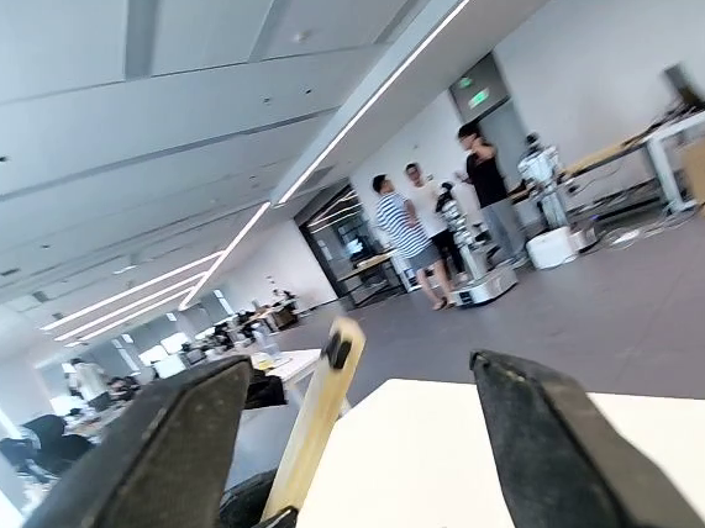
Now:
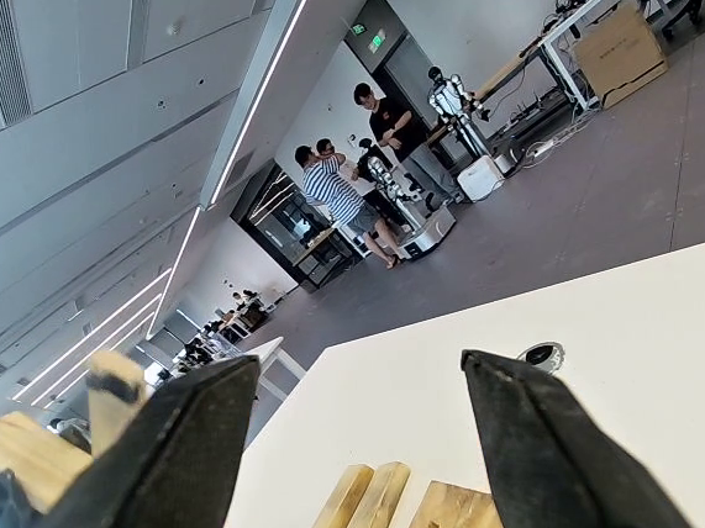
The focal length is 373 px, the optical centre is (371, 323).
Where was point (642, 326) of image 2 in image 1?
out of view
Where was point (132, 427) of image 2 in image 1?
on the gripper
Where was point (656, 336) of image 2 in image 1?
out of view
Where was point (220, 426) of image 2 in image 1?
on the gripper
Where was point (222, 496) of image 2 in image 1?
on the gripper
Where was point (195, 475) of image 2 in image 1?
on the gripper
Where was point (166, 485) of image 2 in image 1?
on the gripper
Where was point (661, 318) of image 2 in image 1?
out of view
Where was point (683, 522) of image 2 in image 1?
on the gripper
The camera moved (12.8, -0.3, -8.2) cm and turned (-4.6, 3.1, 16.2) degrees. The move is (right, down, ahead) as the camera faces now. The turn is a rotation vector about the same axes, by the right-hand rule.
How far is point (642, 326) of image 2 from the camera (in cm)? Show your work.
Match in image 1: out of view, so can't triangulate
Depth by eye ≈ 30.9 cm
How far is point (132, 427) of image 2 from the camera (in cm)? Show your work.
Match in image 1: it moves with the camera, so can't triangulate
Depth by eye ≈ 6.5 cm
